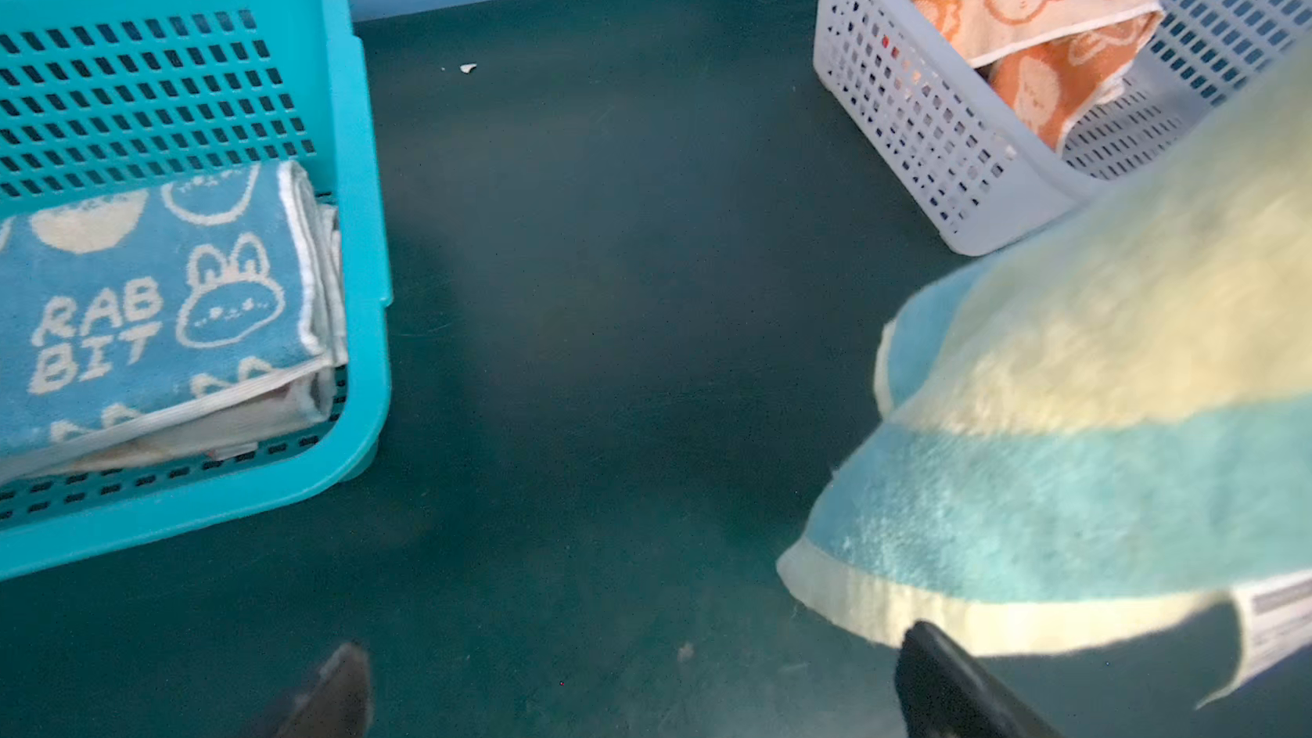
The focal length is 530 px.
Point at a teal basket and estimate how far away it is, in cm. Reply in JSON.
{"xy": [68, 87], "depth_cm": 26.8}
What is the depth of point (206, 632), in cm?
23.6
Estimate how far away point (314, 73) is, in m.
0.291
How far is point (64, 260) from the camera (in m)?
0.259
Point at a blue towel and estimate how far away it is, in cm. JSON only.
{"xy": [88, 322], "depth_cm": 24.9}
